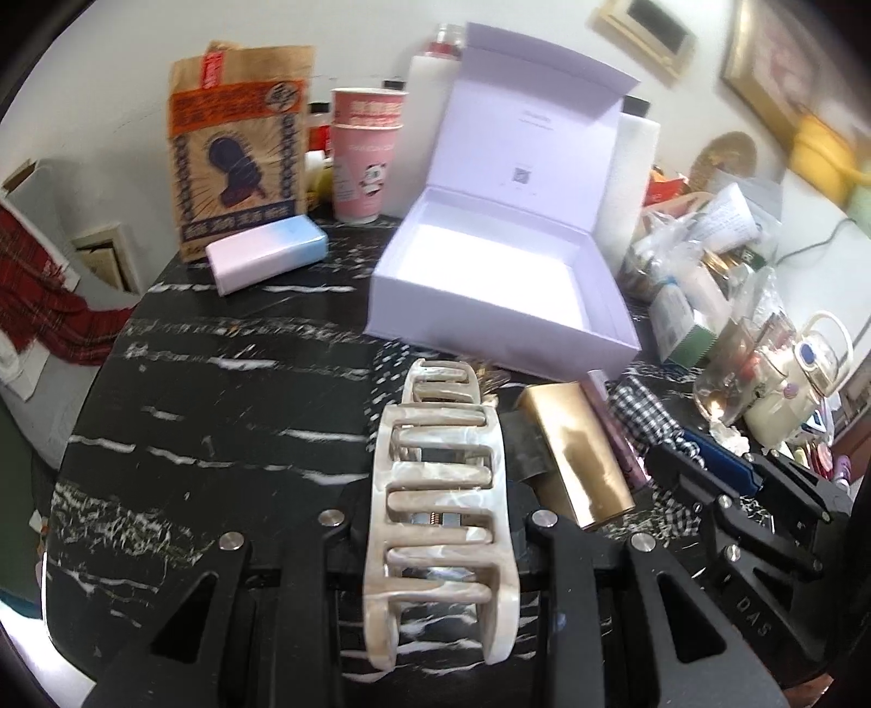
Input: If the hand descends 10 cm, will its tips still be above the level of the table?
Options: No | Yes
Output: No
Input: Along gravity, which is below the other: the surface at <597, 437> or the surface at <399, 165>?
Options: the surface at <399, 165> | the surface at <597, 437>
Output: the surface at <597, 437>
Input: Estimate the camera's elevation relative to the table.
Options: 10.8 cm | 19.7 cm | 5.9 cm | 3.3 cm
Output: 19.7 cm
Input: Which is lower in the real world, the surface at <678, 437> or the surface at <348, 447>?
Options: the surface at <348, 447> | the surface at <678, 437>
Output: the surface at <348, 447>
